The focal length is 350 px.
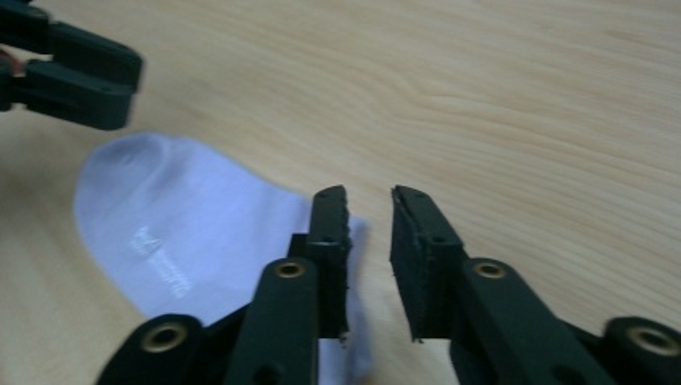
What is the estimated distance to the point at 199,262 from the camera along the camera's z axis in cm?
16.5

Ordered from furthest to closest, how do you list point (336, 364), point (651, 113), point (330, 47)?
point (330, 47) > point (651, 113) > point (336, 364)

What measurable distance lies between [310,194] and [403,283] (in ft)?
0.327

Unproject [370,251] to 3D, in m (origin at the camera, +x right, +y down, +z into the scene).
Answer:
(0.014, 0.027, 0.157)

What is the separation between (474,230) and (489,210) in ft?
0.042

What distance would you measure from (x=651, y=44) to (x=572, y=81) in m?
0.058

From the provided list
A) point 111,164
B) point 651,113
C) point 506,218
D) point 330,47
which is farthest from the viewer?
point 330,47

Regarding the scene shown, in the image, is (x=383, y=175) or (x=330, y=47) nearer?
(x=383, y=175)

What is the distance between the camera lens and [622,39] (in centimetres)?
21.6

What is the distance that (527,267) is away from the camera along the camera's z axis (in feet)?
0.471

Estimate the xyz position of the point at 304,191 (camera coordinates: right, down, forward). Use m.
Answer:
(-0.018, 0.000, 0.182)

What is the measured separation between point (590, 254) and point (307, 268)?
13.2 cm

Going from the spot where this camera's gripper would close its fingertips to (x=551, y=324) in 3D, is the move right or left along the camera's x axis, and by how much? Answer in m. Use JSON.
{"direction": "right", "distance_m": 0.025}

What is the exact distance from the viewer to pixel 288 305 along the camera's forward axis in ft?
0.196

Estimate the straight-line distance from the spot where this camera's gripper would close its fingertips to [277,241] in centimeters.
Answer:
6.6

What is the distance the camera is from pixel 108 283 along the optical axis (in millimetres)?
167

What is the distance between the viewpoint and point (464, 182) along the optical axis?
172mm

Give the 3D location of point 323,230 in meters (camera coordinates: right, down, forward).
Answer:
(-0.004, 0.009, 0.080)

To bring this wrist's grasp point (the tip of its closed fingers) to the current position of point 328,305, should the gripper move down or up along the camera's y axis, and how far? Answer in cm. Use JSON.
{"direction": "down", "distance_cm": 1.8}

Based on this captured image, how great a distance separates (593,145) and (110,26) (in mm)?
398

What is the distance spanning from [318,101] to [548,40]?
0.505 feet

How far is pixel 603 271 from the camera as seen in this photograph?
138 mm

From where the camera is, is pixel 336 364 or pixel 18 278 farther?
pixel 18 278

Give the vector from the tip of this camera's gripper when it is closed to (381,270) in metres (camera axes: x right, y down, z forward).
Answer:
(0.009, 0.027, 0.039)

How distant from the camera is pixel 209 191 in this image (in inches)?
7.42

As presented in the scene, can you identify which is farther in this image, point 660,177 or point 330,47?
point 330,47

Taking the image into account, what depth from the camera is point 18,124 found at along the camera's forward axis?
0.254 metres
